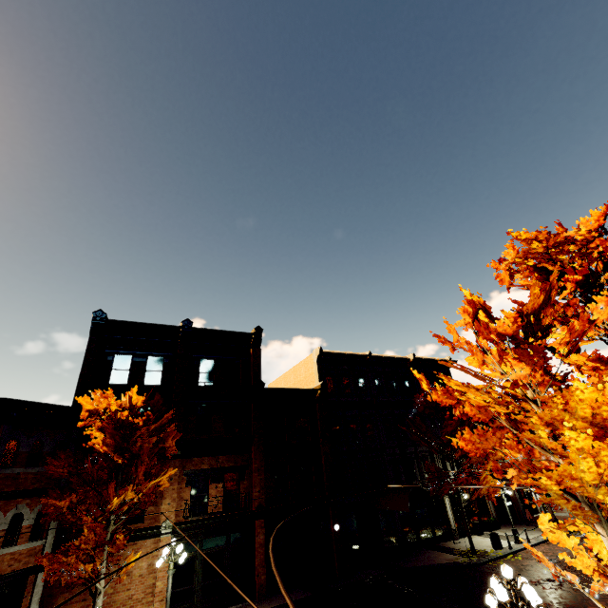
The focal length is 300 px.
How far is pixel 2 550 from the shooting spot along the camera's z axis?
38.9 ft

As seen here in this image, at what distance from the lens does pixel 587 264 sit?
44.2 ft

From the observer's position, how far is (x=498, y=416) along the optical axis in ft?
27.5

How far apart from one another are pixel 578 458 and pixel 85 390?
67.8ft

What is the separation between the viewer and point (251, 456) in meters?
19.2

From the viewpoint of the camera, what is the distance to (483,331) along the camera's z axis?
791cm

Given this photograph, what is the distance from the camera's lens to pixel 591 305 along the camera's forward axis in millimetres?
12977

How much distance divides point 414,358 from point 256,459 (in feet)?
56.8

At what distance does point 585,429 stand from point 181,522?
18.0m

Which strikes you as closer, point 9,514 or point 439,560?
point 9,514

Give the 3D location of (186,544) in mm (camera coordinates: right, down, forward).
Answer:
(-6124, 12570, 15867)

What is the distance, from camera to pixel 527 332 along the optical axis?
29.2ft

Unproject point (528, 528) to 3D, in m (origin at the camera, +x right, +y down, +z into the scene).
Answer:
(17.73, 17.73, 23.98)

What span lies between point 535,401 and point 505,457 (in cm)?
203

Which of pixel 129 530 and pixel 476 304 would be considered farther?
pixel 129 530

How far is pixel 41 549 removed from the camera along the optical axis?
13.1 meters

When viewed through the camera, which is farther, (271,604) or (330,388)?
(330,388)

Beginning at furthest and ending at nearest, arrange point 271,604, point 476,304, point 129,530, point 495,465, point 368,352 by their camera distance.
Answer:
point 368,352 → point 271,604 → point 129,530 → point 476,304 → point 495,465

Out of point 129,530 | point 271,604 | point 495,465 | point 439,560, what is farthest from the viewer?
point 439,560

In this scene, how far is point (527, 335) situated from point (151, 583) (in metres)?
19.5

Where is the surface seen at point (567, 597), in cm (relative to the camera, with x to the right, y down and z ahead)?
(1163, 1293, 1341)

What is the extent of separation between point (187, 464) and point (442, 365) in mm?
24964

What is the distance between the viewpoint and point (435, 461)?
2528 centimetres
